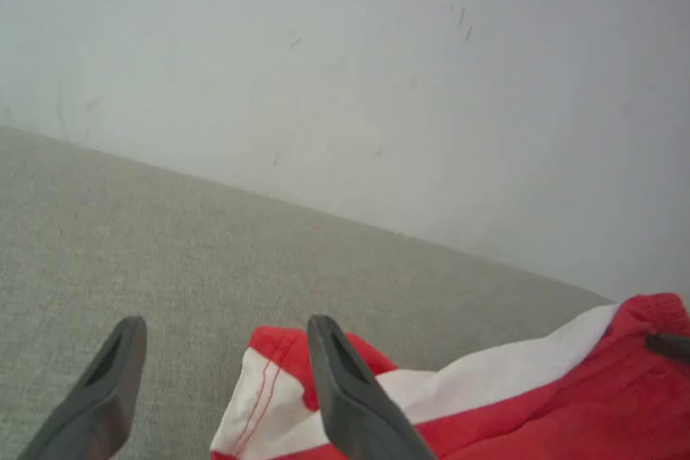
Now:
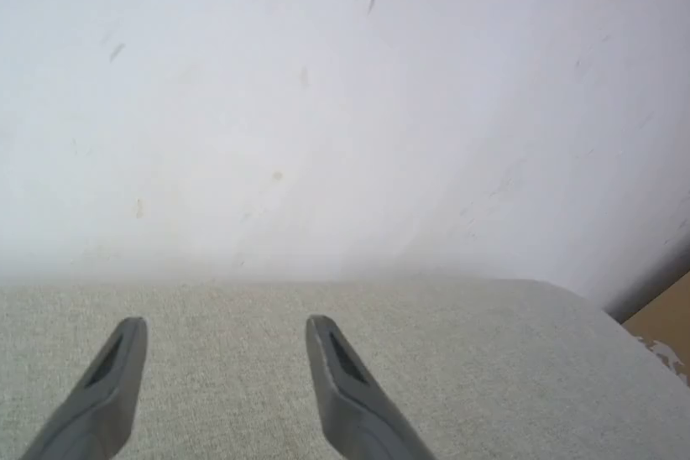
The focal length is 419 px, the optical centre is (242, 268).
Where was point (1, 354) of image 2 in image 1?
[213, 185]
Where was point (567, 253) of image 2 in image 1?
[623, 277]
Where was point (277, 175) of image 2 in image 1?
[381, 146]
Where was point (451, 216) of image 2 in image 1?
[515, 213]
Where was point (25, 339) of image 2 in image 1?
[224, 185]
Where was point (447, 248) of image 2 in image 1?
[510, 245]
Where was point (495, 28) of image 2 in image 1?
[560, 56]
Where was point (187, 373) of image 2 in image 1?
[319, 225]
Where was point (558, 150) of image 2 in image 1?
[614, 169]
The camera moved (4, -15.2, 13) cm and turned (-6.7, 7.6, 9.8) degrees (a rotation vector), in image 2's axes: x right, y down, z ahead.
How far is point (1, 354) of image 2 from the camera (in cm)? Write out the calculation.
In image 1: (213, 185)
Lens distortion: small
With the camera's turn undone = (213, 185) rotated by (6.7, -7.6, -9.8) degrees = (136, 142)
Shift in y = 142 - 354 = -212 px
Pixels from centre = 142 - 268 = -126 px
Depth = (focal length * move down - pixels from centre * move ahead) / shift = (419 * (-15.2) - (-126) * 13) / (-212) = (-6368.8 - (-1638)) / (-212) = -4730.8 / (-212) = 22.3 cm
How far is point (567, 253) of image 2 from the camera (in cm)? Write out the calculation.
In image 1: (623, 277)
Lens distortion: too large to triangulate
Depth ≈ 64.7 cm
